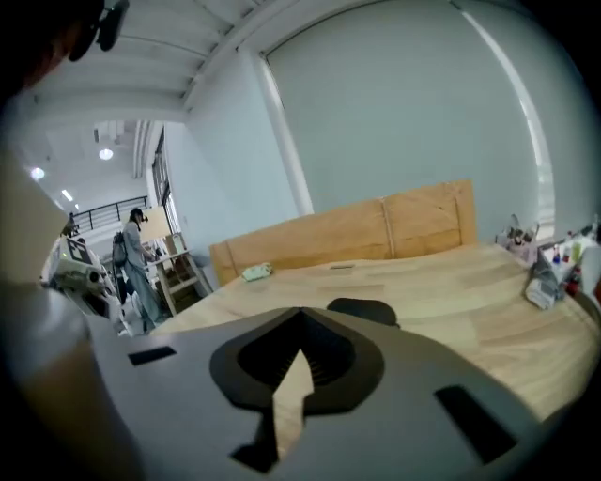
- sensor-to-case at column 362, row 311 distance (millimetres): 263
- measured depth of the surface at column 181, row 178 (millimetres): 1494
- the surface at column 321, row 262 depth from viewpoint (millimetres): 746
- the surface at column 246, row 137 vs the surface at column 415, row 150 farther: surface at column 246, row 137
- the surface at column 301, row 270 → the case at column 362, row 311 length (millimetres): 484
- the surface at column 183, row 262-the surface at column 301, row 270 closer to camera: surface at column 301, row 270
